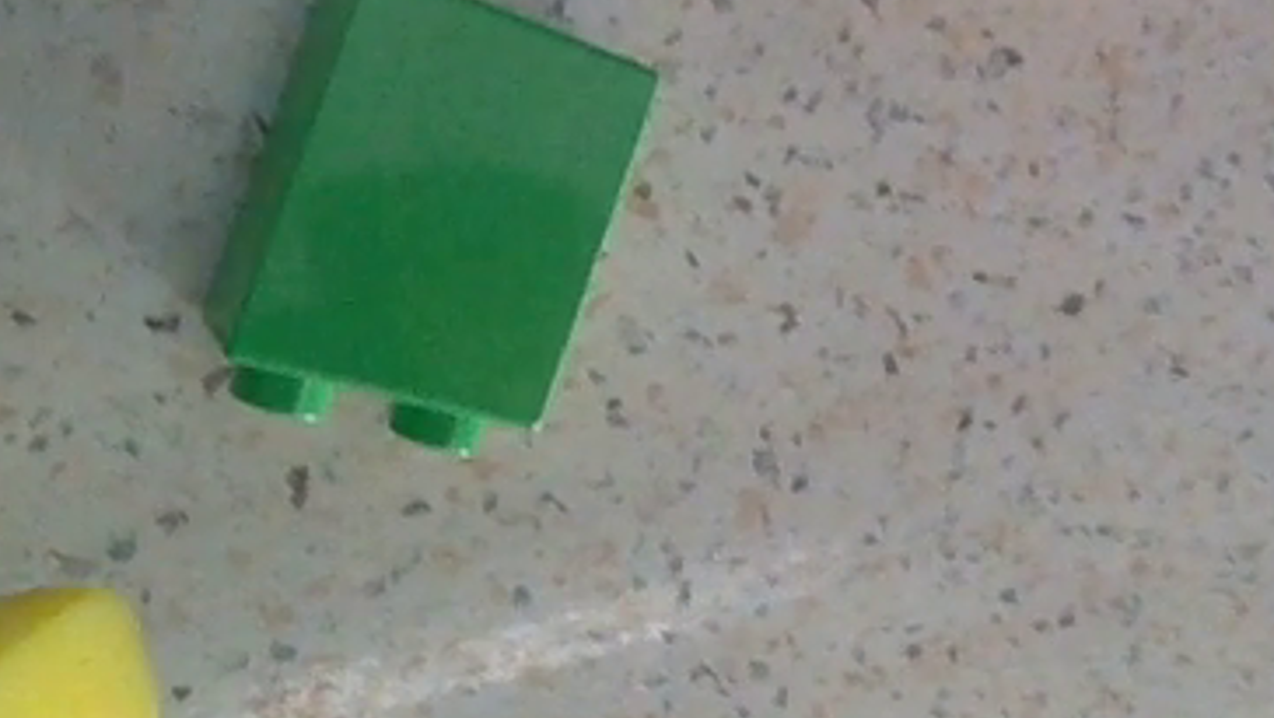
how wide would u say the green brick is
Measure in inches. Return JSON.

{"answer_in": 1.3}

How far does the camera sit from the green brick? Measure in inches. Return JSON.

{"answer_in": 5.0}

